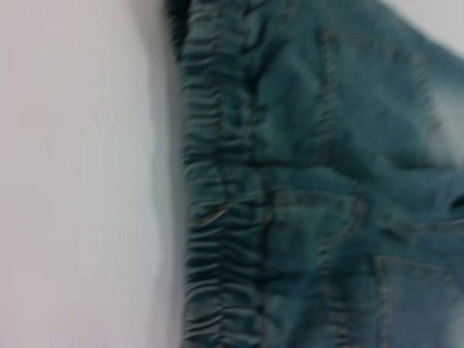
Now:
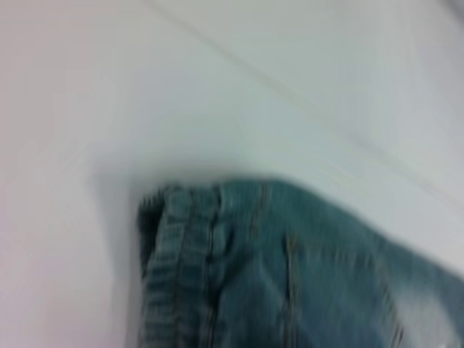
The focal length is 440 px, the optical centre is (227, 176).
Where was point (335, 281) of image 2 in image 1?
[371, 74]
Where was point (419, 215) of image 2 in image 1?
[459, 16]
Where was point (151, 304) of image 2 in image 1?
[191, 87]
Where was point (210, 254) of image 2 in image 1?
[244, 43]
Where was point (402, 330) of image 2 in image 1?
[438, 122]
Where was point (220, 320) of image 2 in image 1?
[259, 104]
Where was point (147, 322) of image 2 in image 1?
[190, 106]
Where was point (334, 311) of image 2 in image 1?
[370, 102]
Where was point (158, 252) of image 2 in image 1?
[192, 37]
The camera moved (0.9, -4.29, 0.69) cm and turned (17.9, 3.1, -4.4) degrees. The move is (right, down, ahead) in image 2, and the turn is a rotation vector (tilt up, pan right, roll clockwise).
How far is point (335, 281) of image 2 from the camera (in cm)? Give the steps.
Same point in image 1: (371, 74)
Lens distortion: small
With the camera's turn undone = (371, 74) rotated by (-17.9, -3.1, 4.4) degrees = (344, 224)
Shift in y = 224 - 281 = -57 px
Pixels from centre = 224 - 176 = 48 px
Depth = (focal length × move down - pixels from centre × move ahead) / shift = (440 × (-4.29) - 48 × 0.69) / (-57) = (-1887.6 - 33.12) / (-57) = -1920.72 / (-57) = 33.7 cm
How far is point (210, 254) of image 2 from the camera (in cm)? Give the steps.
Same point in image 1: (244, 43)
Lens distortion: small
With the camera's turn undone = (244, 43) rotated by (-17.9, -3.1, 4.4) degrees = (224, 185)
Shift in y = 185 - 254 = -69 px
Pixels from centre = 185 - 176 = 9 px
Depth = (focal length × move down - pixels from centre × move ahead) / shift = (440 × (-4.29) - 9 × 0.69) / (-69) = (-1887.6 - 6.21) / (-69) = -1893.81 / (-69) = 27.4 cm
